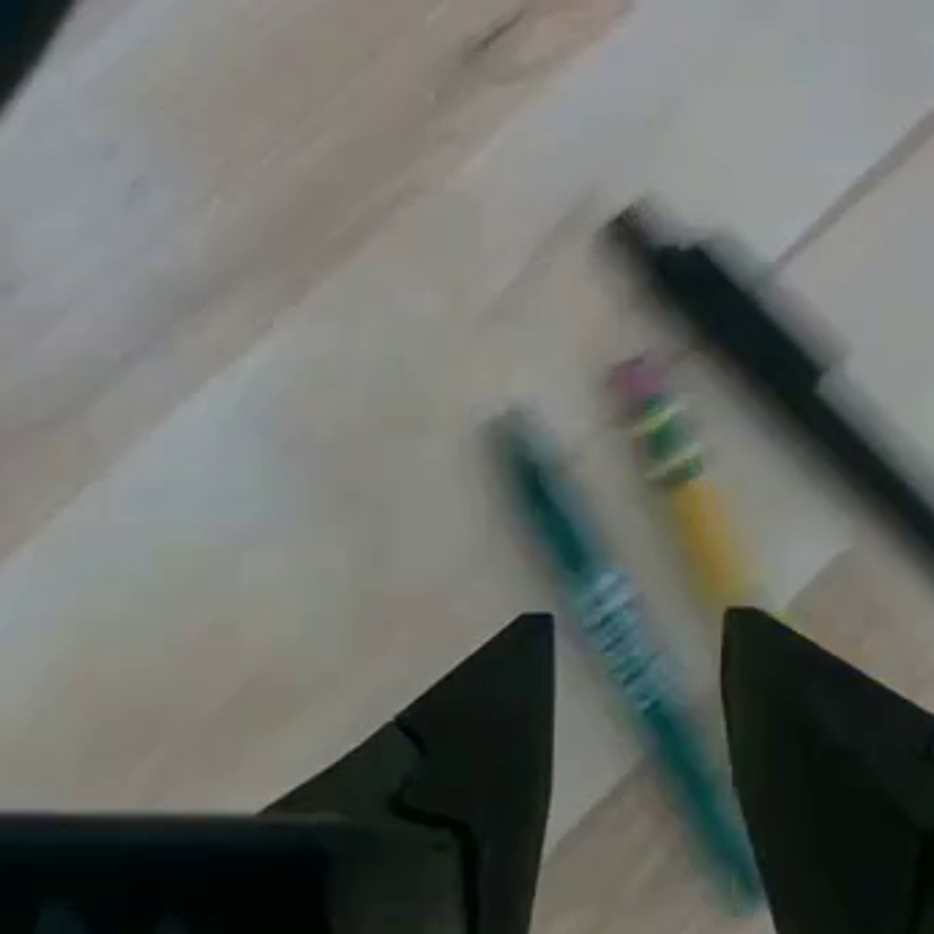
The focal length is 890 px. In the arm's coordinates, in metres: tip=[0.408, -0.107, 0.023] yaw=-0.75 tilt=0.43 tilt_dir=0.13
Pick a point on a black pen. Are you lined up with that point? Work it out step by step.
Black pen: at (918, 503)
Going straight down, the gripper lands at: (584, 622)
Gap right in the picture ≈ 0.057 m
Gap up in the picture ≈ 0.017 m
Picture right, in the arm's axes = (cos(yaw), sin(yaw)) = (cos(-0.75), sin(-0.75)) = (0.732, -0.682)
Picture up, in the arm's axes = (-sin(yaw), cos(yaw)) = (0.682, 0.732)
Move = gap right × picture right + gap up × picture up = 0.057 × (0.732, -0.682) + 0.017 × (0.682, 0.732) = (0.053, -0.026) m
Target = tip + move = (0.408, -0.107) + (0.053, -0.026) = (0.461, -0.133) m
Distance to move = √(0.053² + (-0.026)²) = 0.059 m
Lined up (within 0.02 m)? 0.059 ≥ 0.02, so no
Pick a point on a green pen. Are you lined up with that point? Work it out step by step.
Green pen: at (613, 643)
Going straight down, the gripper lands at: (584, 622)
Gap right in the picture ≈ 0.005 m
Gap up in the picture ≈ -0.004 m
Picture right, in the arm's axes = (cos(yaw), sin(yaw)) = (cos(-0.75), sin(-0.75)) = (0.732, -0.682)
Picture up, in the arm's axes = (-sin(yaw), cos(yaw)) = (0.682, 0.732)
Move = gap right × picture right + gap up × picture up = 0.005 × (0.732, -0.682) + (-0.004) × (0.682, 0.732) = (0.001, -0.006) m
Target = tip + move = (0.408, -0.107) + (0.001, -0.006) = (0.409, -0.113) m
Distance to move = √(0.001² + (-0.006)²) = 0.006 m
Lined up (within 0.02 m)? 0.006 < 0.02, so yes
